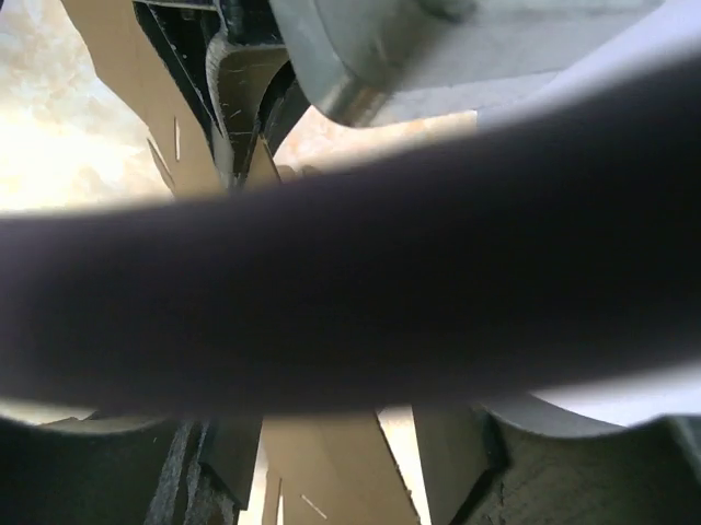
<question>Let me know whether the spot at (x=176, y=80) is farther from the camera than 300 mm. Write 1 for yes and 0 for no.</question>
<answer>0</answer>
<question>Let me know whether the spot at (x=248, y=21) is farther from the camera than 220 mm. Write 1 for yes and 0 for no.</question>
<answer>0</answer>
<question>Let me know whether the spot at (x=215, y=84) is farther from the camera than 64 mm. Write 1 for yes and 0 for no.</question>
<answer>1</answer>
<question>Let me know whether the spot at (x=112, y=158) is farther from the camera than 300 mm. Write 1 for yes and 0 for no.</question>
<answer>1</answer>
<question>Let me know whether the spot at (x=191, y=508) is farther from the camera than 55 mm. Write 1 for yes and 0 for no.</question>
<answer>1</answer>
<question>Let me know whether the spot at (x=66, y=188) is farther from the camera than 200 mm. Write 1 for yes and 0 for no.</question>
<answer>1</answer>
